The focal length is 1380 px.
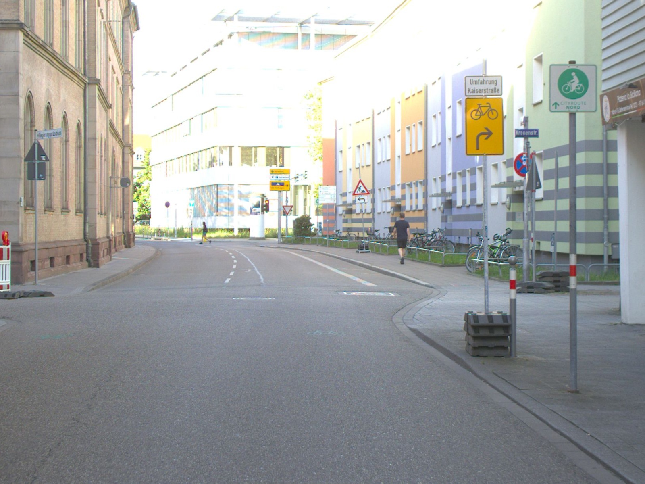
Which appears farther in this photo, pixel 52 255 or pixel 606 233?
pixel 606 233

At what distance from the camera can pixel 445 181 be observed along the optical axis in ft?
203

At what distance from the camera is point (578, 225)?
36.2m

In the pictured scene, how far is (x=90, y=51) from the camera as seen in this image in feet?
142

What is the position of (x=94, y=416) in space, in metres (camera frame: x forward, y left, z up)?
(11.53, 1.91, -1.45)

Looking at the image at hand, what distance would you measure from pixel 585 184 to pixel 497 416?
24.5 m

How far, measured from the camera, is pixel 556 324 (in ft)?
68.3

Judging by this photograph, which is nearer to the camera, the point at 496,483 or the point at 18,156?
the point at 496,483

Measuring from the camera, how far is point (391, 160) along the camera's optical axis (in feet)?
255

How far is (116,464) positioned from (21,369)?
20.5 ft

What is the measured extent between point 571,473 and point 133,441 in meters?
3.21

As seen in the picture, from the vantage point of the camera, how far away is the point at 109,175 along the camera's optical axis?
44.2m

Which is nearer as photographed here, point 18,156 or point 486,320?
point 486,320

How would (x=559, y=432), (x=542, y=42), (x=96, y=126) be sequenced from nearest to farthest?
1. (x=559, y=432)
2. (x=542, y=42)
3. (x=96, y=126)

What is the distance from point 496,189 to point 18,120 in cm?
2259

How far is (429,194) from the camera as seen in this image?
66.8 metres

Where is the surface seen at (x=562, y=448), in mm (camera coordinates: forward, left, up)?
(10146, -1757, -1501)

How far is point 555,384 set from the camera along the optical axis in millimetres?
13628

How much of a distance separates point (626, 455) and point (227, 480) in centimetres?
290

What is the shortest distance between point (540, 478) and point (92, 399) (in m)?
5.09

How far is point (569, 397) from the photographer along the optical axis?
12810mm

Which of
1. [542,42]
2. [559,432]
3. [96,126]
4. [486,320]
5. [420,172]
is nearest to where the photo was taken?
[559,432]

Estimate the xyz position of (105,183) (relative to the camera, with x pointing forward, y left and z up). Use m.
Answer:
(44.17, 6.96, 1.86)
